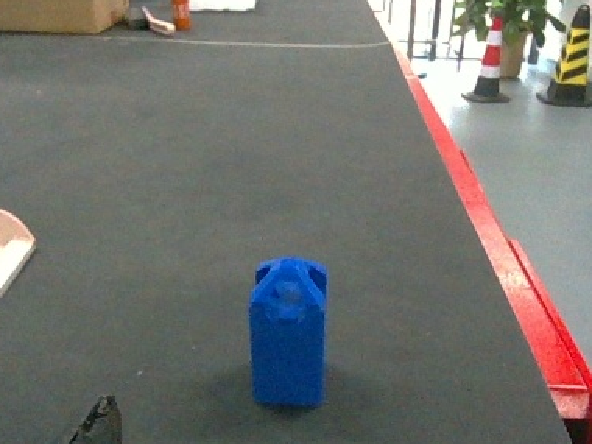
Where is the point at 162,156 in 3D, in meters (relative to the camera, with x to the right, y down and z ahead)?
(-0.174, -0.086, 0.826)

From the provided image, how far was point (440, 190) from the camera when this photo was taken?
28.99 inches

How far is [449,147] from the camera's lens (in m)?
0.874

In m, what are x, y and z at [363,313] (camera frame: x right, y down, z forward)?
(0.055, 0.074, 0.497)

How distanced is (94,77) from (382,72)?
55.3 centimetres

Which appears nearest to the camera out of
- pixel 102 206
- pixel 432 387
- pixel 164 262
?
pixel 432 387

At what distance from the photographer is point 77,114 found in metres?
0.974

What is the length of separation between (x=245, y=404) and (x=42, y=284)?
0.234 m

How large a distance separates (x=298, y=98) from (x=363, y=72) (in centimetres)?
23.1

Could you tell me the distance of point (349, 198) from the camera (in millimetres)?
713

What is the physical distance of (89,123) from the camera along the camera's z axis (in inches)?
36.91

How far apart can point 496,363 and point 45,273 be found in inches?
15.14

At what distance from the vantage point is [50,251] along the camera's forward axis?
23.00 inches

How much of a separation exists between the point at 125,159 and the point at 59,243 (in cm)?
23.4

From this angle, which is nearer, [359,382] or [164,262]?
[359,382]

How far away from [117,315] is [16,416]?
11.8cm

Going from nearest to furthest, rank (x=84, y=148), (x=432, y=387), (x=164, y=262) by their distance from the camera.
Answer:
1. (x=432, y=387)
2. (x=164, y=262)
3. (x=84, y=148)

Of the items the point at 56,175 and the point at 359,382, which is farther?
the point at 56,175

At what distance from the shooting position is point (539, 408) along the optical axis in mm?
399

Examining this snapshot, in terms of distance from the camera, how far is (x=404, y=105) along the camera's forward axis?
1.051 meters

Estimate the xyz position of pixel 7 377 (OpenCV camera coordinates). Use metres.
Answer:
(-0.197, 0.107, 0.423)

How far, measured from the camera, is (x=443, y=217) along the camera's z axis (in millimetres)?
668

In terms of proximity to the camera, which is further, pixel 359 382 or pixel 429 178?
pixel 429 178
